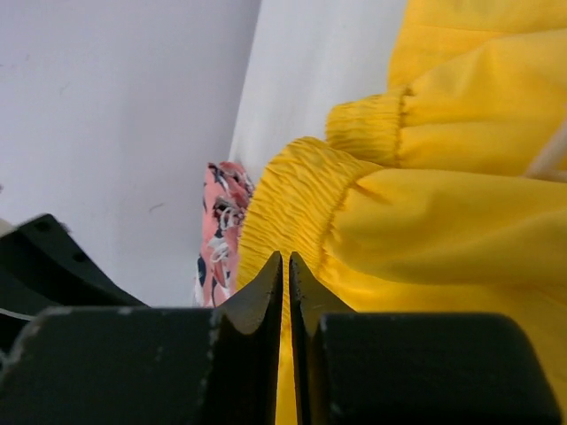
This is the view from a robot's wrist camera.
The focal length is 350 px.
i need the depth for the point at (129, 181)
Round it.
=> 68 cm
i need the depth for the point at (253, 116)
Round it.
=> 49 cm
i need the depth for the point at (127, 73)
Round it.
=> 60 cm
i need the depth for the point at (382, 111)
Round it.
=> 18 cm
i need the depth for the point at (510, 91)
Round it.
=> 14 cm
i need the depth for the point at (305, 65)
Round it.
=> 37 cm
